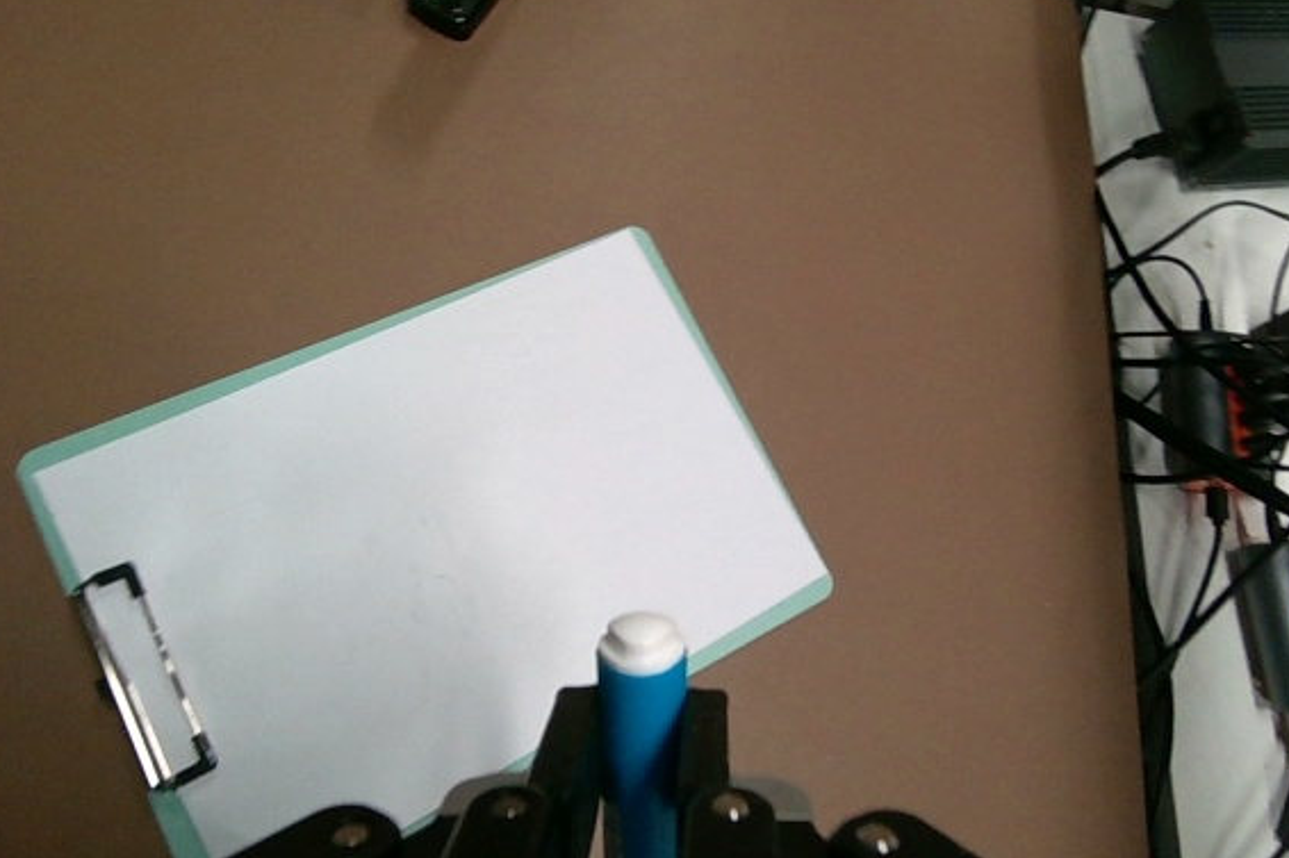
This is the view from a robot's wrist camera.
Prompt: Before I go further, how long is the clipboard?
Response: 30.6 cm

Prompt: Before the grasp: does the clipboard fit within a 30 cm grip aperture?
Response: yes

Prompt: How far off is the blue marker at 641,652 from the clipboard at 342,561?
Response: 29.6 cm

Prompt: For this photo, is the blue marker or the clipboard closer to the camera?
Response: the blue marker

